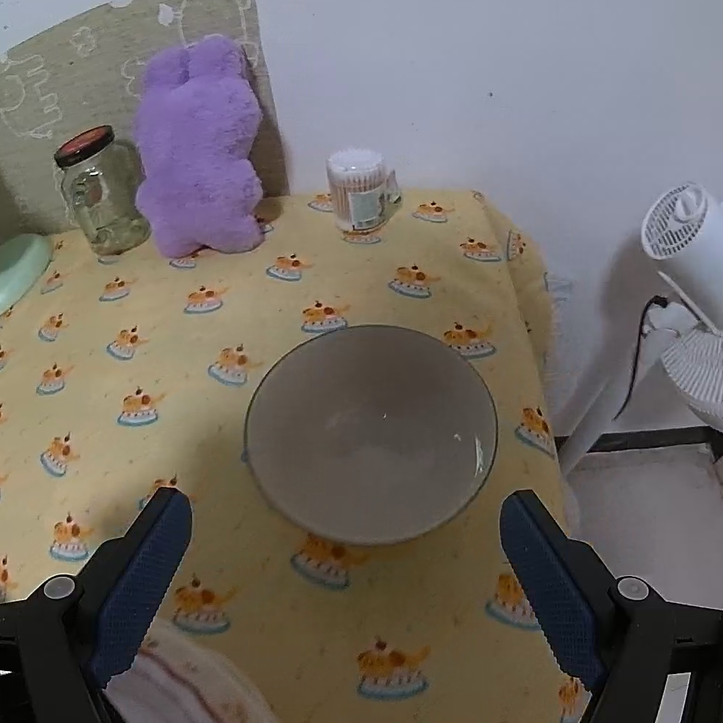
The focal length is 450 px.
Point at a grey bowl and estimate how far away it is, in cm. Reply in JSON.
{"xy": [372, 431], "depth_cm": 26.5}
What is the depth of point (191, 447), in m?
0.302
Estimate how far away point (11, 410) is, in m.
0.340
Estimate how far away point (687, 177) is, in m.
0.410
